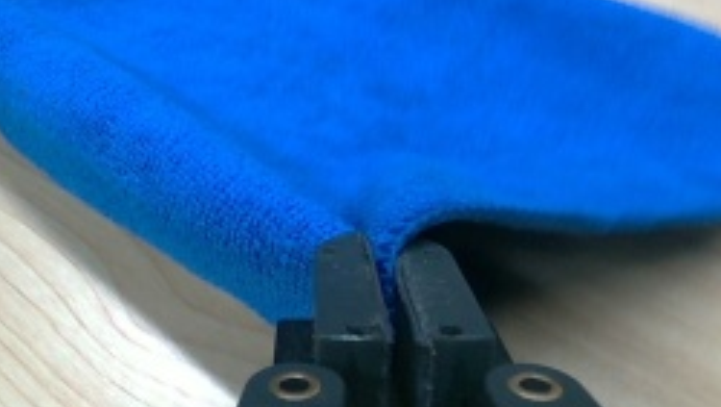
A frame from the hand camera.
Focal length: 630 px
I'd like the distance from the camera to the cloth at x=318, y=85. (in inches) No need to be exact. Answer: 9 in
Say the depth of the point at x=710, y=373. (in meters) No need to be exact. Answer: 0.16 m
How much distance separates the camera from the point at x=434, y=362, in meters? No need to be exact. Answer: 0.08 m
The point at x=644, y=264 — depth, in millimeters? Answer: 185 mm
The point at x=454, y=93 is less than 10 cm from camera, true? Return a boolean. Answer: false
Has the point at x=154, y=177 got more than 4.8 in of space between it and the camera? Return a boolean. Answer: true
